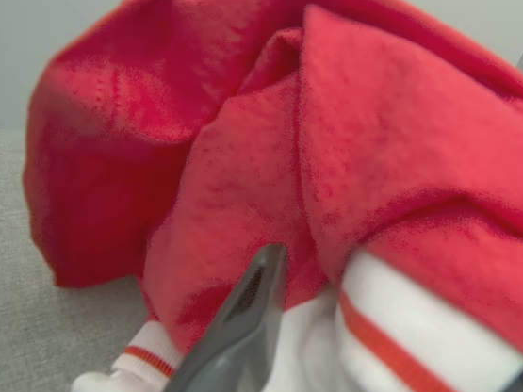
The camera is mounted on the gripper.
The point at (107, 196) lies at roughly 14.5 cm from the camera.
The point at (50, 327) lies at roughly 16.5 cm from the camera.
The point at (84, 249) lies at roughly 16.3 cm from the camera.
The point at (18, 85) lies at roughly 54.7 cm from the camera.
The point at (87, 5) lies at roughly 53.3 cm from the camera.
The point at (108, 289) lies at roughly 18.2 cm from the camera.
